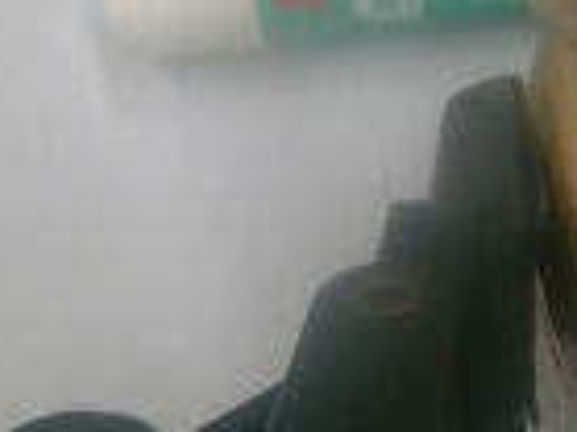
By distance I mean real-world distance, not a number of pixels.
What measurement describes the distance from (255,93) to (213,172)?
0.017 metres

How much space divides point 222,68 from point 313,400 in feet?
0.411

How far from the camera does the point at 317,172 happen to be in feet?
0.563

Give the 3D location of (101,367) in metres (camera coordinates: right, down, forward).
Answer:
(-0.030, 0.026, 0.170)

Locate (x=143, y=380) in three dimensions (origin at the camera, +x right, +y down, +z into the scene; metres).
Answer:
(-0.023, 0.028, 0.168)

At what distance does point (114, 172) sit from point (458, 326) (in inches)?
4.70

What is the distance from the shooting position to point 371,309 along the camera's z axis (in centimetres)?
7.2

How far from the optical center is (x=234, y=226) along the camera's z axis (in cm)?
17.2

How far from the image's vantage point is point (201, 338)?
0.551 ft

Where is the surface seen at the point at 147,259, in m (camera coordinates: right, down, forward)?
(-0.024, 0.007, 0.174)

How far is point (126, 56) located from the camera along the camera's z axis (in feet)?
0.609

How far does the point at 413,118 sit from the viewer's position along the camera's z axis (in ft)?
0.559

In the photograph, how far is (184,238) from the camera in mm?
174

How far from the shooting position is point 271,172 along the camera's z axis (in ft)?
0.569

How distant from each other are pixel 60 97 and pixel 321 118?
5.0cm

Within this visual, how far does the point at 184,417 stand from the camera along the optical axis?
16.5 centimetres
